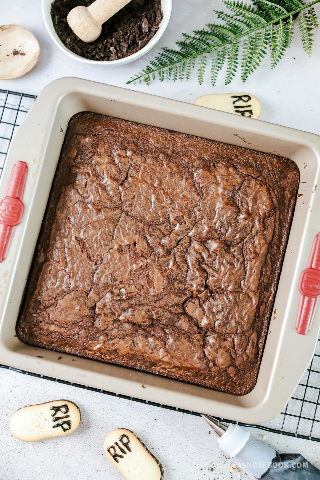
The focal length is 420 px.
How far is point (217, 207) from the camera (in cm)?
36.2
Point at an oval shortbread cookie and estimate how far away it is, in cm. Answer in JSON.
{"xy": [44, 421], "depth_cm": 38.9}
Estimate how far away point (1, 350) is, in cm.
33.1
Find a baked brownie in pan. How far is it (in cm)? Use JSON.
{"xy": [159, 252], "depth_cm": 36.0}
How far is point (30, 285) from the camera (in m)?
0.36
